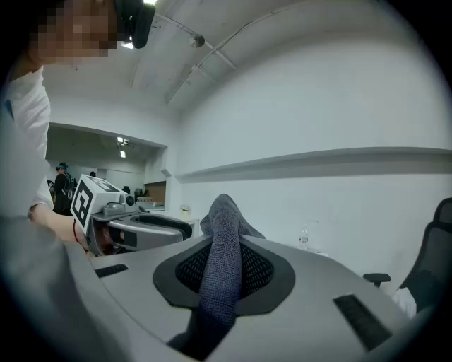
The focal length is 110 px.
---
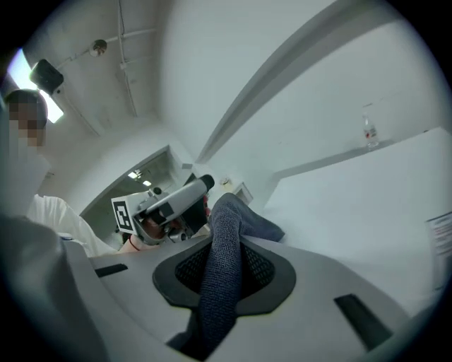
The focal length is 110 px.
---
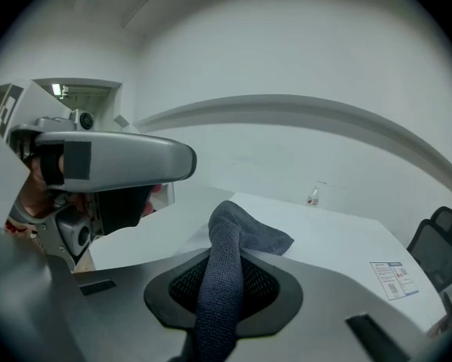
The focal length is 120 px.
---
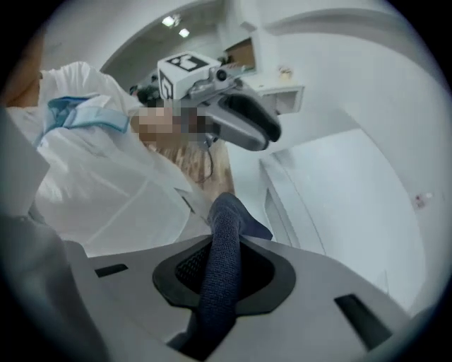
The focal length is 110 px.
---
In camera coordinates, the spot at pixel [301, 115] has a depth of 0.58 metres.
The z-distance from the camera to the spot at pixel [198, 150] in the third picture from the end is 1.66 metres.
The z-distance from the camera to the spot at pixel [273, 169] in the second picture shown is 1.08 metres.
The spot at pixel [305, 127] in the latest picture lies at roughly 0.52 metres from the camera.
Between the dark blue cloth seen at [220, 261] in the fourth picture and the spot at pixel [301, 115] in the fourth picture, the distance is 0.91 metres.
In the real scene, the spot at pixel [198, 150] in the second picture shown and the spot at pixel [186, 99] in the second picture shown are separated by 0.79 metres, point to point.
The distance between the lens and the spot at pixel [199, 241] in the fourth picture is 0.09 metres.
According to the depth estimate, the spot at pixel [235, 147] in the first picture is 1.10 metres from the camera.
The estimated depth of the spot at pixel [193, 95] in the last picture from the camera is 0.11 metres.
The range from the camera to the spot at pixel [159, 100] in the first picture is 1.83 metres.
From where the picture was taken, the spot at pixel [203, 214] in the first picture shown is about 1.60 metres away.
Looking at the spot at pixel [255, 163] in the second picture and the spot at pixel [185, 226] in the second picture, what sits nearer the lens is the spot at pixel [185, 226] in the second picture.
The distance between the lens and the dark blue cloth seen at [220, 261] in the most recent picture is 0.07 metres.
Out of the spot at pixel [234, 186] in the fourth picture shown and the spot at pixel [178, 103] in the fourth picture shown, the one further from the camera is the spot at pixel [234, 186] in the fourth picture shown.
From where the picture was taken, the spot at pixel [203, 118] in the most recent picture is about 0.12 metres away.
